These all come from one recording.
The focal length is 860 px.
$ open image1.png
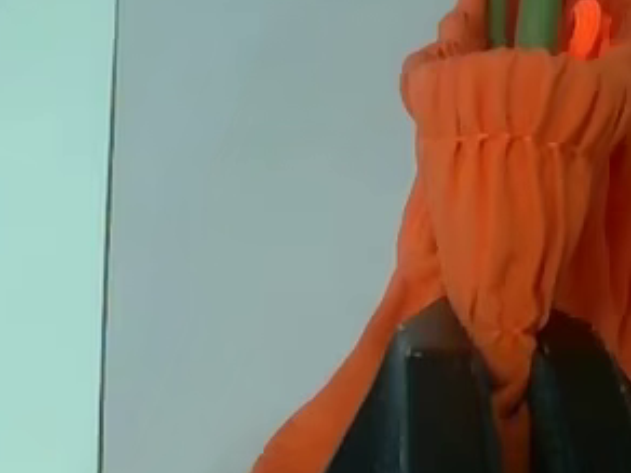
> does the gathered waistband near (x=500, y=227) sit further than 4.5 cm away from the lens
Yes
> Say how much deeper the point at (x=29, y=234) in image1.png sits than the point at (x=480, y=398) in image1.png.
28.7 cm
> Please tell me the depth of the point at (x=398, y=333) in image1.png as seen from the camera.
7.7 cm
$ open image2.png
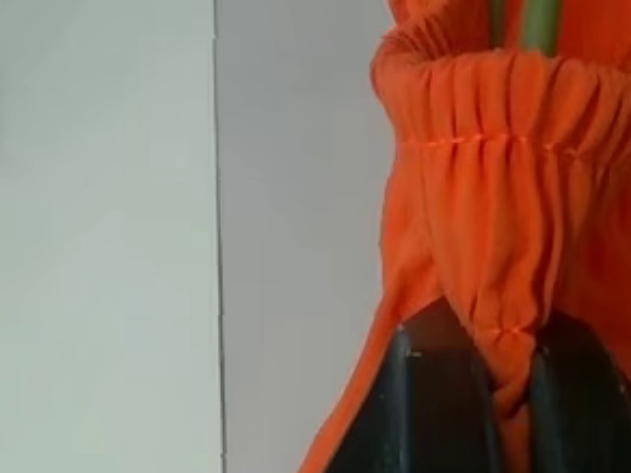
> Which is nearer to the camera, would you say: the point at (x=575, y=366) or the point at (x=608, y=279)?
The point at (x=575, y=366)
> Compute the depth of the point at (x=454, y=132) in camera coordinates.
8.1 cm
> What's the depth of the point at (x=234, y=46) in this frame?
45.6 cm
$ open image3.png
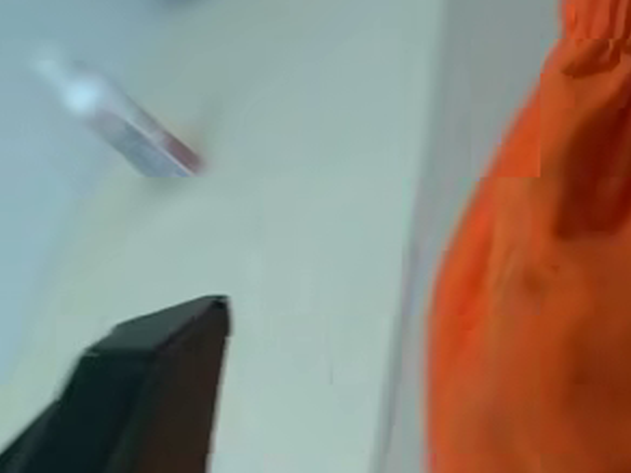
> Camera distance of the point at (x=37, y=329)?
62.7 cm
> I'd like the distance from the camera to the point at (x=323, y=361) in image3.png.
39.7 cm
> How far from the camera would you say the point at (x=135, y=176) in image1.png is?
33.8 cm
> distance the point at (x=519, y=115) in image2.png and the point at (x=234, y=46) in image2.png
39.3 cm
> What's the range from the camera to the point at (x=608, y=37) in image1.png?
10.7 cm
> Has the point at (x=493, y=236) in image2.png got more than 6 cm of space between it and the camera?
Yes
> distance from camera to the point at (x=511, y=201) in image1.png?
8.0 cm
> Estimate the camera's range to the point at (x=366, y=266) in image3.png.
41.9 cm
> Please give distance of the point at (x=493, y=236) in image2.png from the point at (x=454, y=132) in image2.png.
1.1 cm
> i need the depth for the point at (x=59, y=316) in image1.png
33.0 cm
